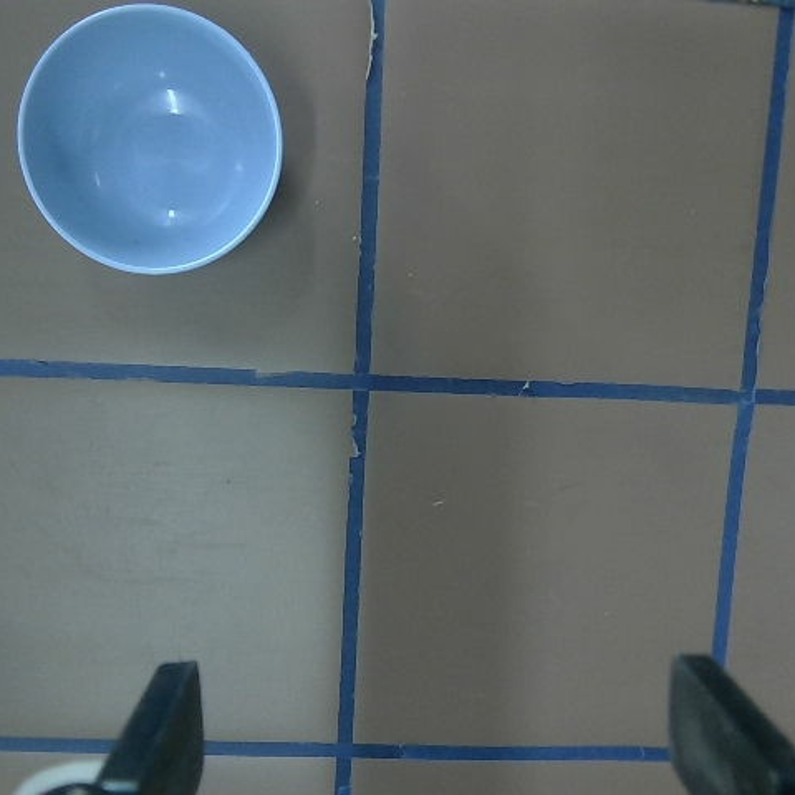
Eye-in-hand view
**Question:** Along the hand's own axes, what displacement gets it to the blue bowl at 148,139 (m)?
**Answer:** 0.142 meters to the left, 0.174 meters up, 0.300 meters forward

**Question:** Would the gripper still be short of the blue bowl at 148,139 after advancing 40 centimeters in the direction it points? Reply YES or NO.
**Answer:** NO

